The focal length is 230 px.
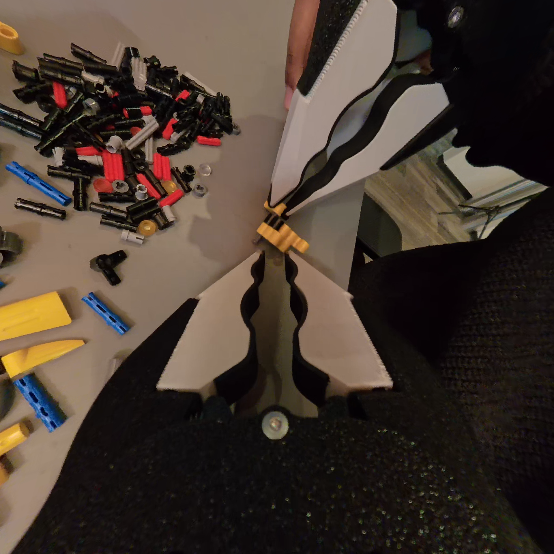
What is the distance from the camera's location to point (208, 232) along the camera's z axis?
0.149 meters

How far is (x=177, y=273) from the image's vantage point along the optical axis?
13.3 centimetres

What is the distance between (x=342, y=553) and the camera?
0.037 m

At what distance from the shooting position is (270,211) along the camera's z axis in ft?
0.551

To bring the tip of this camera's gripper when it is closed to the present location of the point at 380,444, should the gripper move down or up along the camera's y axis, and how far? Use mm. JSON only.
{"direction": "down", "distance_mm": 50}

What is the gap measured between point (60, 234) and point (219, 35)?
8.43 inches

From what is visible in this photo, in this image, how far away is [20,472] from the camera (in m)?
0.085

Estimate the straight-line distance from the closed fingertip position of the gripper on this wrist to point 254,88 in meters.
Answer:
0.163

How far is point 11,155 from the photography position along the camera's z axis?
10.7 centimetres

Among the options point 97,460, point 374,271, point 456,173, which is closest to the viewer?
point 97,460

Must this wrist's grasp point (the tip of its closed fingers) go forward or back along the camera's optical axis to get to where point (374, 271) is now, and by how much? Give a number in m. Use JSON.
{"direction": "forward", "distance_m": 0.106}

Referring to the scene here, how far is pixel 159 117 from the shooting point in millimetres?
145

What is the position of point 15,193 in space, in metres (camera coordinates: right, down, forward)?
(-0.117, -0.037, 0.104)

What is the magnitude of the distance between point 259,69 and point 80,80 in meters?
0.157

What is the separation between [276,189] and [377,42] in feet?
0.254

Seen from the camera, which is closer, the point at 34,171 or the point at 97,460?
the point at 97,460

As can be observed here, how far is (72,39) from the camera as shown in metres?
0.134

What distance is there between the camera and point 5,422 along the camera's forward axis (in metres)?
0.087

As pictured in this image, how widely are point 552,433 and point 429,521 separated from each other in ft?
0.489

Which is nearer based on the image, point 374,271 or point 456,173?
point 374,271

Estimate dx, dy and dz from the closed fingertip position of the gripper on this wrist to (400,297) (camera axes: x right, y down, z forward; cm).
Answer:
(11.7, 3.4, 6.7)

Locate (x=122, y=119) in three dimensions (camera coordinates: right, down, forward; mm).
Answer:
(-88, -90, 133)

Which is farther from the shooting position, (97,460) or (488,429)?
(488,429)

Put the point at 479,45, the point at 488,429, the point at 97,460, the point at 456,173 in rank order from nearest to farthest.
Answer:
1. the point at 97,460
2. the point at 479,45
3. the point at 488,429
4. the point at 456,173

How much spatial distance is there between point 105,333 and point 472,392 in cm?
20.8

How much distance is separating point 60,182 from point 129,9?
142 mm

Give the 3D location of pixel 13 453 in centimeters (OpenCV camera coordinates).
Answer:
(-9.7, 6.5, 8.6)
